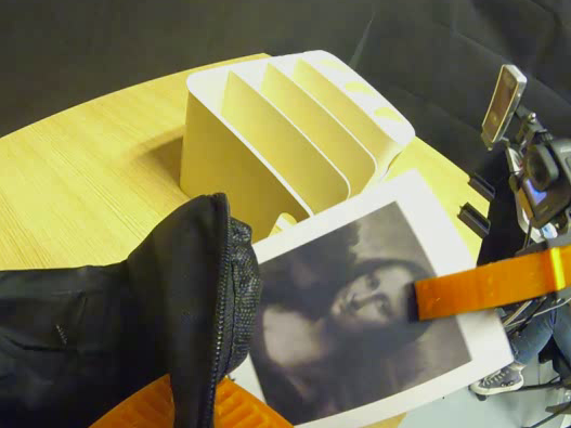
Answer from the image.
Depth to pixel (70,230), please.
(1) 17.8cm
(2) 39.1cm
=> (2)
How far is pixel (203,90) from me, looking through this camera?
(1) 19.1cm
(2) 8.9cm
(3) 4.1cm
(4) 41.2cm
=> (4)
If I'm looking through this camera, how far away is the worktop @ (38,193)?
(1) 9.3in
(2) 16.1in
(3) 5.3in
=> (2)
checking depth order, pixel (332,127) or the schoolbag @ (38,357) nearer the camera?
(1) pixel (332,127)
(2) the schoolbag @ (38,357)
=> (2)
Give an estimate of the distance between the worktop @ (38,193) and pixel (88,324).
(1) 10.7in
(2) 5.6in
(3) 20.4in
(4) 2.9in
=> (1)
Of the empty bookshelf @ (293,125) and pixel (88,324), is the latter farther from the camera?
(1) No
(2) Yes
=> (1)
